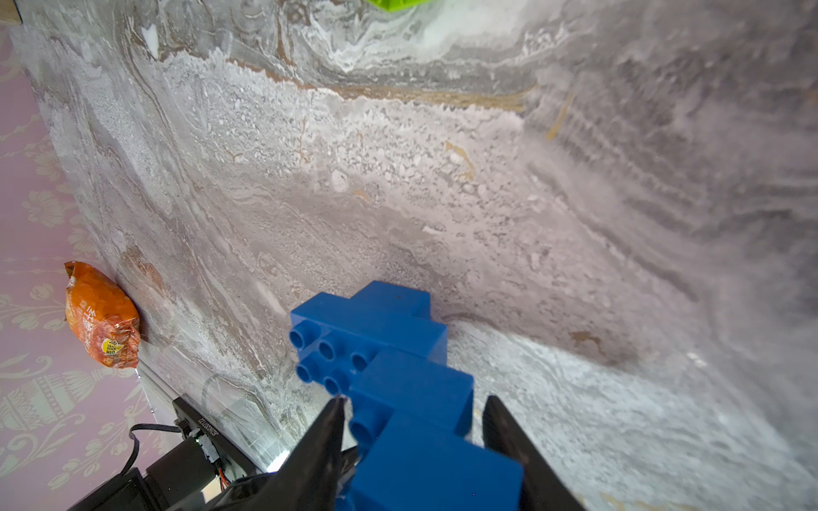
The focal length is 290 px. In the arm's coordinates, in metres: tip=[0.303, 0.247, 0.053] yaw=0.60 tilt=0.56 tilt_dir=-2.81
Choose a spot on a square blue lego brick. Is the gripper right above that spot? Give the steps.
Square blue lego brick: pixel (424, 469)
Going straight down, the gripper lands at: (460, 342)
Offset right in the picture ≈ 0.017 m (measured parallel to the ground, though from here the point appears left of the landing spot)
Offset up in the picture ≈ 0.014 m (measured parallel to the ground, though from here the point appears below the landing spot)
Picture right, in the arm's axes = (cos(yaw), sin(yaw)) = (cos(0.60), sin(0.60)) = (0.825, 0.565)
Picture up, in the arm's axes = (-sin(yaw), cos(yaw)) = (-0.565, 0.825)
Move = offset right × picture right + offset up × picture up = 0.017 × (0.825, 0.565) + 0.014 × (-0.565, 0.825) = (0.006, 0.021) m
New position = tip + move = (0.303, 0.247) + (0.006, 0.021) = (0.309, 0.268) m
Distance to move = √(0.006² + 0.021²) = 0.022 m
Lined up (within 0.02 m)? 0.022 ≥ 0.02, so no
